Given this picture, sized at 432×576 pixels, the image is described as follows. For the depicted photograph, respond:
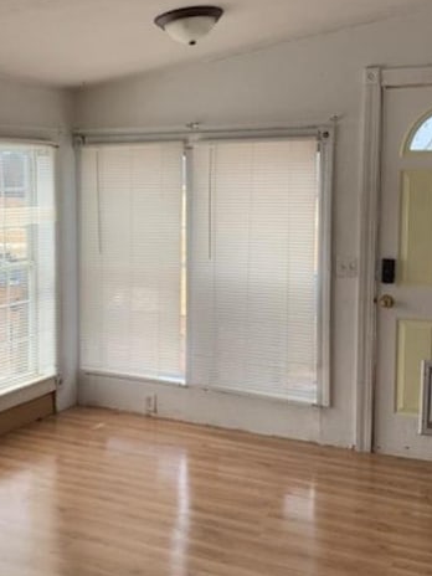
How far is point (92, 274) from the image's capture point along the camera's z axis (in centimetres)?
558

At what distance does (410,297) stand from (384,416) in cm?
72

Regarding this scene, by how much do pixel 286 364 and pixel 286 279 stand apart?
519mm

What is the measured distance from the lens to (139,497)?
410cm

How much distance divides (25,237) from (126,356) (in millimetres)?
1083

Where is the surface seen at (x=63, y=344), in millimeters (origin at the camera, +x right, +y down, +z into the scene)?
(-1053, 390, 5566)

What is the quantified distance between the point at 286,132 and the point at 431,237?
1038mm

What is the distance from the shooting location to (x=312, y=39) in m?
4.76

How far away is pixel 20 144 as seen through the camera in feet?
16.2

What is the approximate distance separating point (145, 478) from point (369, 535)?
4.01ft

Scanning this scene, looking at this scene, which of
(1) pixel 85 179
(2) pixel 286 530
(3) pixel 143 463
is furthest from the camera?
(1) pixel 85 179

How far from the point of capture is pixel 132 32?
4161 mm

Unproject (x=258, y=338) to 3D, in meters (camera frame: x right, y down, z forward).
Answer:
(0.26, 0.31, 5.08)

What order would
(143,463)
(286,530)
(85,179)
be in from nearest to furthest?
(286,530) < (143,463) < (85,179)

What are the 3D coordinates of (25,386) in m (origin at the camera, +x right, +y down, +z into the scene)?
(-1.23, 0.64, 5.20)

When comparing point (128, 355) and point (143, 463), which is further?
point (128, 355)

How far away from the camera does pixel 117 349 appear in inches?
219

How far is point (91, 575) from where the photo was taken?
3.27 m

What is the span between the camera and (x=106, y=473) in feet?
14.5

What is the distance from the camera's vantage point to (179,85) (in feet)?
16.8

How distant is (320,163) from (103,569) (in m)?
2.61

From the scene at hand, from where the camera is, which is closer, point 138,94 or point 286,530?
point 286,530
